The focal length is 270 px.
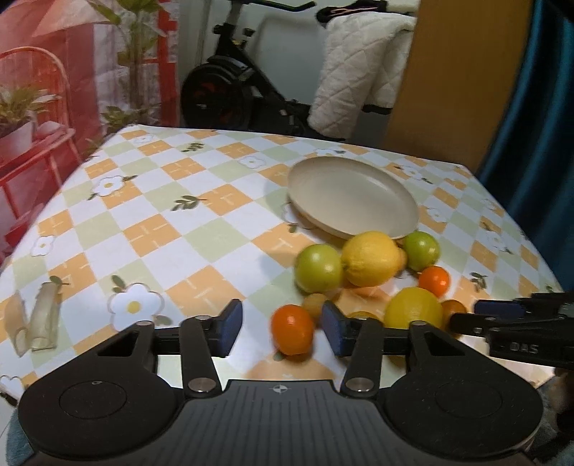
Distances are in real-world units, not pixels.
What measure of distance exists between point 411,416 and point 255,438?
0.112 ft

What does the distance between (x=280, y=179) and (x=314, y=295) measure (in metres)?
0.23

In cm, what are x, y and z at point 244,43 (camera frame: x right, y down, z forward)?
(-16.6, -92.8, 99.1)

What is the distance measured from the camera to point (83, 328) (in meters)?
0.19

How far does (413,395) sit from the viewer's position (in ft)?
0.17

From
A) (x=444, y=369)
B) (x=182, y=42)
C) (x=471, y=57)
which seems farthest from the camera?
(x=182, y=42)

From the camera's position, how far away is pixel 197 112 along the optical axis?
4.216 feet

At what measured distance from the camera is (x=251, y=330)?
0.746 feet

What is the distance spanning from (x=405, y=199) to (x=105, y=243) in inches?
16.66

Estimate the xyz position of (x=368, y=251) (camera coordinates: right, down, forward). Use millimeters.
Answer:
(85, 8, 248)

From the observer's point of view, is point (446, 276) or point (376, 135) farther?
point (376, 135)

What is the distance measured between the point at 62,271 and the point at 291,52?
57.02 inches

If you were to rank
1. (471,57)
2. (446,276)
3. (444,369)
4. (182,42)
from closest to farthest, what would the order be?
(444,369), (446,276), (471,57), (182,42)

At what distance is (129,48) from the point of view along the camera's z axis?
0.65m

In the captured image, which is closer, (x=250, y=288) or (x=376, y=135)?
(x=250, y=288)

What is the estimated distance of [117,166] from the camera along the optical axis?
15.40 inches

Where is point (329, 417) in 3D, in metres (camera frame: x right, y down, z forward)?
(0.011, 0.039, 0.049)

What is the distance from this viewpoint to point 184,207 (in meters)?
0.33

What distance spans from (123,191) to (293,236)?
25.8cm

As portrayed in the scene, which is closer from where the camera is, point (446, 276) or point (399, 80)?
point (446, 276)

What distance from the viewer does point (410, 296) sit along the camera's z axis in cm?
21.4

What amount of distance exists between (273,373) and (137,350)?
154 millimetres

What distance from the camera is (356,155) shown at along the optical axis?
51.7cm
